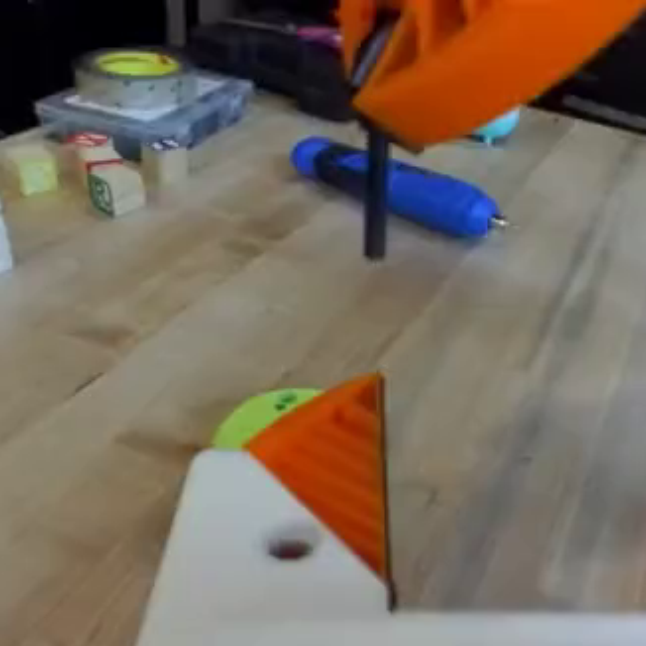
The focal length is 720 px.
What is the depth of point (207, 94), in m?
0.75
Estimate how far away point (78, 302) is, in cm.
48.3
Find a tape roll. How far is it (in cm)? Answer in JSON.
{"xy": [129, 78], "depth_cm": 68.0}
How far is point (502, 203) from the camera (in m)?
0.70
